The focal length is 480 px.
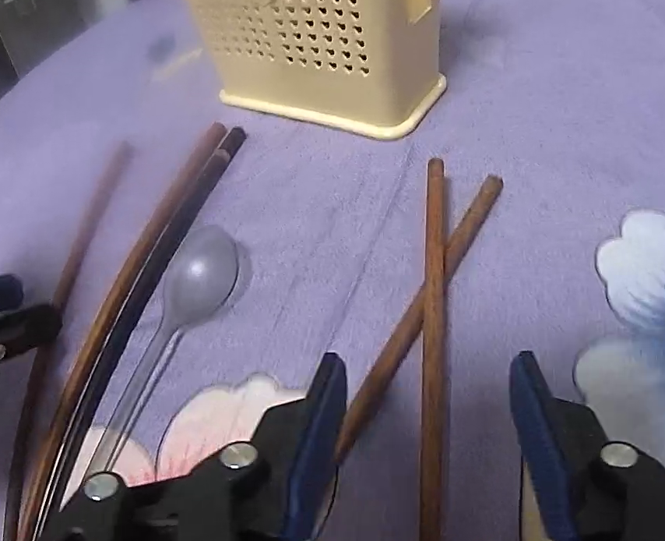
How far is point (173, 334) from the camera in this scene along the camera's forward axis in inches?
7.27

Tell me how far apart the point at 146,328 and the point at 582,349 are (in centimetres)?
16.8

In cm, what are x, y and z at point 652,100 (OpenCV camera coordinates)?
(17.1, -9.3, 20.6)

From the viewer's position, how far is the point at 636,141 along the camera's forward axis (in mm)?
192

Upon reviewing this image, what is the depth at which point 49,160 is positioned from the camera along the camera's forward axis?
0.29 meters

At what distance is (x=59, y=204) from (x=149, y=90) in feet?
0.36

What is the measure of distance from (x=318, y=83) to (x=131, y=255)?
0.12m

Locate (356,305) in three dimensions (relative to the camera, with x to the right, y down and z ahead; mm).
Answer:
(9, 13, 176)

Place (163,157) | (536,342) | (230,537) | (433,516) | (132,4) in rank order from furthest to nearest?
(132,4) → (163,157) → (536,342) → (433,516) → (230,537)

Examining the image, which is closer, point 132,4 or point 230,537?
point 230,537

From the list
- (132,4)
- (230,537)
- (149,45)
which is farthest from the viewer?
(132,4)

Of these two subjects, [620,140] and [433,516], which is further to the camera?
[620,140]

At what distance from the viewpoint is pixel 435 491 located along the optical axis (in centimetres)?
13.0

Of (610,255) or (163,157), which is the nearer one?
(610,255)

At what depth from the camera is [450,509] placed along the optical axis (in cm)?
12.6

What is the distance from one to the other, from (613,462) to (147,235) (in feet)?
0.69

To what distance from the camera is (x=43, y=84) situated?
0.40 metres

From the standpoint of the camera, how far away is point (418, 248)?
0.605ft

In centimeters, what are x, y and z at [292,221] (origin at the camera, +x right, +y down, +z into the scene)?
(-1.8, -2.1, 20.6)

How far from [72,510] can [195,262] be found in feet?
0.42

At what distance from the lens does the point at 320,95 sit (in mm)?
230

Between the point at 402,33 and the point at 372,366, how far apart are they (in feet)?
0.46

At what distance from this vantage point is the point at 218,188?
23.1 cm
